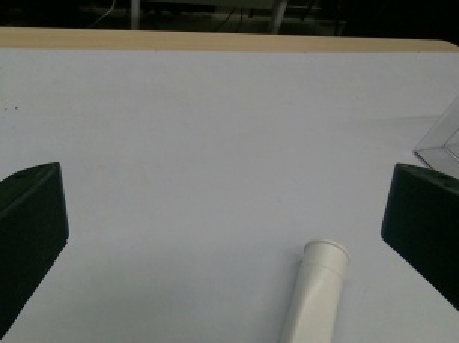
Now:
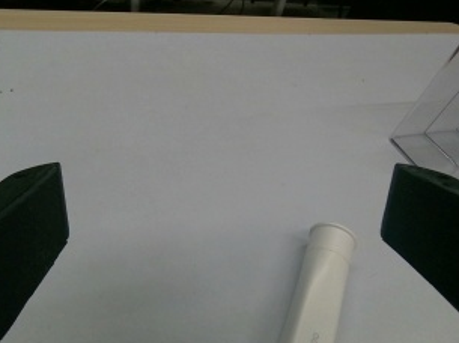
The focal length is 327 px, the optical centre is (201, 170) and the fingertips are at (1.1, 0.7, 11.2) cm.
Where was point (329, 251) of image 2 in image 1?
[323, 267]
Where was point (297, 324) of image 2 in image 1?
[291, 339]
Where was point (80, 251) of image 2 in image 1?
[79, 265]
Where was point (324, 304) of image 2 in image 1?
[317, 320]
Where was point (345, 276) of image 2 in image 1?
[338, 291]
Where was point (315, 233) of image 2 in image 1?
[309, 250]
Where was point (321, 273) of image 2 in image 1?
[314, 289]
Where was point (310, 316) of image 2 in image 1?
[304, 332]
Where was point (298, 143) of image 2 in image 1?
[297, 159]
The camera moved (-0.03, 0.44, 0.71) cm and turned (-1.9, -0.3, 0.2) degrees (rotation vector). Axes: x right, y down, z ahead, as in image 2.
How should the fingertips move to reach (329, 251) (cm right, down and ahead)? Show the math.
In image 1: (323, 267)
Lens distortion: small
With the camera's turn undone = (323, 267) rotated by (1.9, 0.3, -0.2) degrees = (324, 255)
Parallax in x = 324 − 329 = -5 px, too small to triangulate
Depth by eye ≈ 17.3 cm
Right of the camera = (x − centre x) × depth ÷ focal length = (329 − 201) × 17.3 ÷ 327 = 6.8 cm
Down from the camera = (y − centre y) × depth ÷ focal length = (251 − 170) × 17.3 ÷ 327 = 4.3 cm
From the fingertips = (right, down, depth) − fingertips = (6.8, 4.3, 17.3) − (1.1, 0.7, 11.2) = (5.7, 3.6, 6.1) cm
Is that point where the fingertips would close? no
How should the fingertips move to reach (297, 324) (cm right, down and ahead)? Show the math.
In image 1: (291, 339)
Lens distortion: small
With the camera's turn undone = (291, 339) rotated by (1.9, 0.3, -0.2) degrees = (292, 325)
Parallax in x = 292 − 297 = -5 px, too small to triangulate
Depth by eye ≈ 15.0 cm
Right of the camera = (x − centre x) × depth ÷ focal length = (297 − 201) × 15.0 ÷ 327 = 4.4 cm
Down from the camera = (y − centre y) × depth ÷ focal length = (324 − 170) × 15.0 ÷ 327 = 7.1 cm
From the fingertips = (right, down, depth) − fingertips = (4.4, 7.1, 15.0) − (1.1, 0.7, 11.2) = (3.3, 6.4, 3.8) cm
Is that point where the fingertips would close? no
